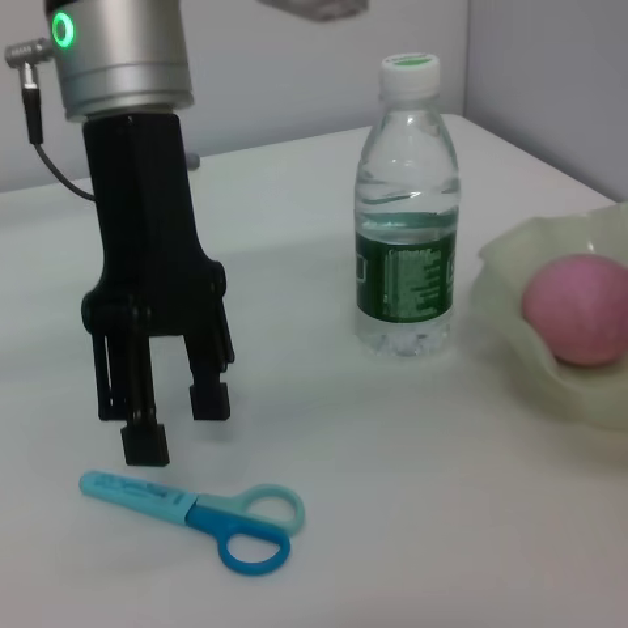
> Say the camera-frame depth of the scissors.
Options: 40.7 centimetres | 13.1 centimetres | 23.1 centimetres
40.7 centimetres
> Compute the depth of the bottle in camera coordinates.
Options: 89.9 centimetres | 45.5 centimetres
45.5 centimetres
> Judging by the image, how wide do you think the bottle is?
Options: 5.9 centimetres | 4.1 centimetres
5.9 centimetres
